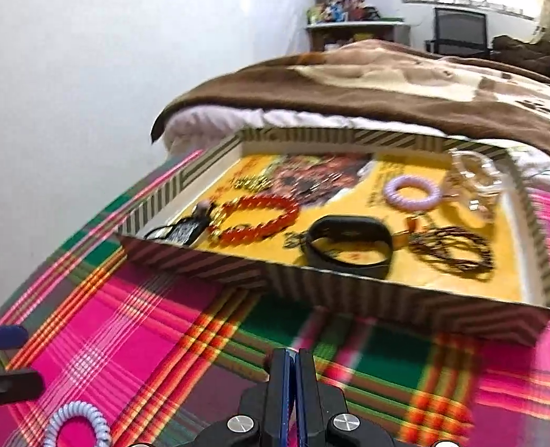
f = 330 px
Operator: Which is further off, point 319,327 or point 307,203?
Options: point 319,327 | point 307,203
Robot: point 307,203
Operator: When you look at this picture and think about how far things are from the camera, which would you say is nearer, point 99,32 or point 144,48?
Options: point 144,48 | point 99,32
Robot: point 99,32
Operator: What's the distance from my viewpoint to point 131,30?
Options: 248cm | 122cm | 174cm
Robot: 122cm
